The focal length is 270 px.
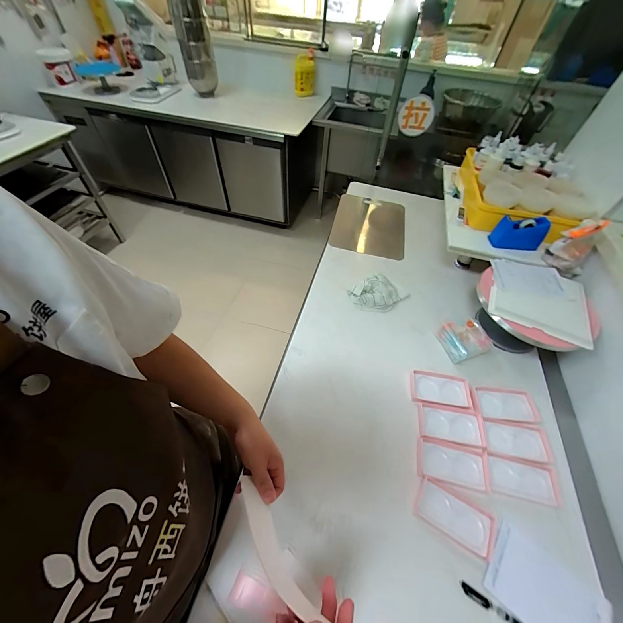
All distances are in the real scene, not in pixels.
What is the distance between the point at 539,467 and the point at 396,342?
0.416 metres

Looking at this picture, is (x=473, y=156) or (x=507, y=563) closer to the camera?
(x=507, y=563)

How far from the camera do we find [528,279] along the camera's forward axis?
0.761 meters

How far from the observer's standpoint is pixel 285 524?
20.94 inches

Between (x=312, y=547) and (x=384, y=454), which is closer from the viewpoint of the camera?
(x=312, y=547)

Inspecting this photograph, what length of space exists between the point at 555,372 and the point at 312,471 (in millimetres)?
761

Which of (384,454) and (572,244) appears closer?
(384,454)

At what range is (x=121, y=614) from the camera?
0.773 feet

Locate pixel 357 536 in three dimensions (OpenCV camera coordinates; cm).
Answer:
(9.2, 45.2, 54.1)

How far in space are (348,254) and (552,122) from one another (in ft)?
7.198

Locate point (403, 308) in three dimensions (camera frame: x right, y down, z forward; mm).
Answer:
(301, -8, 878)

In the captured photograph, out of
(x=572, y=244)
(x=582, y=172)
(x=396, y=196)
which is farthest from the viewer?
(x=396, y=196)

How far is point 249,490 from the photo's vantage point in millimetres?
421

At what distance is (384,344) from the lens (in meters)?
0.788

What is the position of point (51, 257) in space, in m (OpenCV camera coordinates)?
(-0.195, -0.040, 0.202)

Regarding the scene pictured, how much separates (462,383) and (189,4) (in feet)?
9.005

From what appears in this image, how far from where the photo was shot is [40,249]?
197mm

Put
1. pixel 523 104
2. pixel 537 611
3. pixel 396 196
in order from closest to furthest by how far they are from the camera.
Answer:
pixel 537 611 → pixel 396 196 → pixel 523 104

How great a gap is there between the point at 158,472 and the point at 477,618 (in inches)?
24.47

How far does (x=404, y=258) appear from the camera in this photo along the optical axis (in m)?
1.033

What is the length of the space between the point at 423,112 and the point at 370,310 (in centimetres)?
94.1

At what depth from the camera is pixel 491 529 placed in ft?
1.745

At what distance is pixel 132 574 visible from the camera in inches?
9.77
